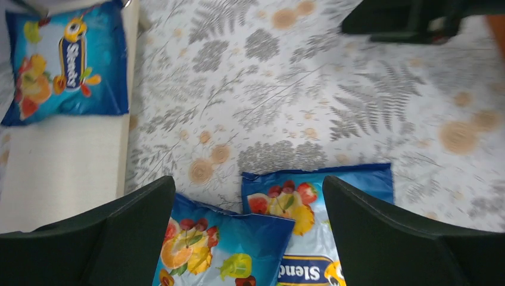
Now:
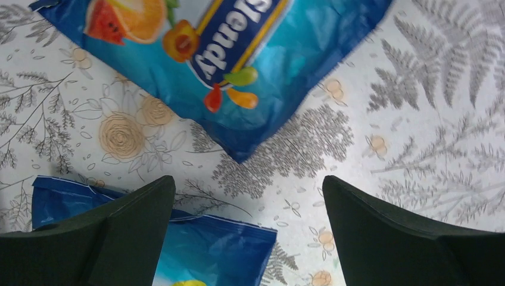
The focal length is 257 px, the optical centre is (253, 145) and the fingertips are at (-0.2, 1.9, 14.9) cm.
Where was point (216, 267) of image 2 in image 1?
[258, 244]
